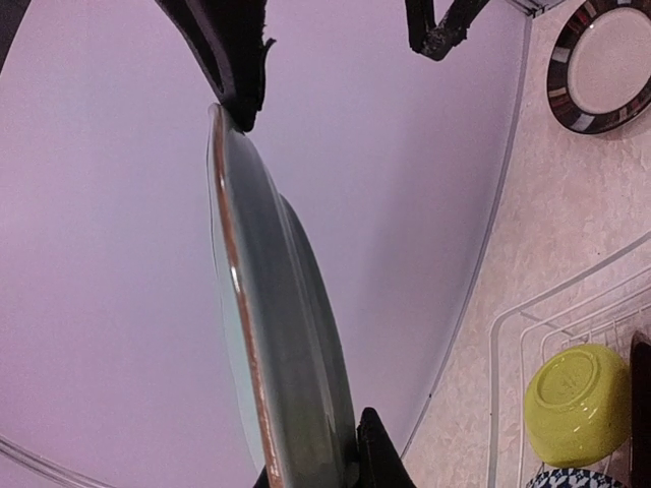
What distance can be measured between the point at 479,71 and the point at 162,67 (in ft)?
1.736

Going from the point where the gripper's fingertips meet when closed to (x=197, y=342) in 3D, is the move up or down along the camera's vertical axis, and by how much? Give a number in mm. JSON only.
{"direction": "down", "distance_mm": 102}

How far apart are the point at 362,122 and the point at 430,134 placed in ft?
0.376

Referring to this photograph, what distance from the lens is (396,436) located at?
60.9 centimetres

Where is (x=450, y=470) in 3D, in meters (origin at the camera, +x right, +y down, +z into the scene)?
(0.184, 0.338, 0.443)

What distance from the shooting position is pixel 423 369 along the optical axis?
598 millimetres

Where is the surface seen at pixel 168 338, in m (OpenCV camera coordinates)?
(-0.250, 0.147, 0.517)

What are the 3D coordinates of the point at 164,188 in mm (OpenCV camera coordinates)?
(-240, -83, 490)

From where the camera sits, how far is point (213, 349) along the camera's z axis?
531mm

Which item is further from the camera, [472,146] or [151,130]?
[472,146]

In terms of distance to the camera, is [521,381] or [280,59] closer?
[521,381]

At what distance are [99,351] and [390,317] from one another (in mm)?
491

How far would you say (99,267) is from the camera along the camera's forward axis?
485mm

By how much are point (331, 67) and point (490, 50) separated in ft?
1.010

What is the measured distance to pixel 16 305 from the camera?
18.00 inches

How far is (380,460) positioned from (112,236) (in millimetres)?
543

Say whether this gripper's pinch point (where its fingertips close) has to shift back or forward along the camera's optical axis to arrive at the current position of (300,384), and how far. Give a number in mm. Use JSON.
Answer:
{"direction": "back", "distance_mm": 30}

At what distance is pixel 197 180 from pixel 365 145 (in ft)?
0.840

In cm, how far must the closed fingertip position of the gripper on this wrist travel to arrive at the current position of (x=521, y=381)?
39.2

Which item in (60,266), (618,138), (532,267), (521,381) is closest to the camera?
(618,138)

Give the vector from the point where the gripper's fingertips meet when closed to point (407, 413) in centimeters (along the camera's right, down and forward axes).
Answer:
(14.7, 26.1, 51.1)

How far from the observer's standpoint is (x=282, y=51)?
0.494m

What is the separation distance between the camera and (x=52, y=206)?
1.501ft

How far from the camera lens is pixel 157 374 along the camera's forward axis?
520mm

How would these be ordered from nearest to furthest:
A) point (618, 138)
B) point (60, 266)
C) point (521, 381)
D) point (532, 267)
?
point (618, 138) → point (521, 381) → point (532, 267) → point (60, 266)

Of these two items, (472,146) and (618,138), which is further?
(472,146)

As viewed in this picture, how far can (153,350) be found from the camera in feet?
1.688
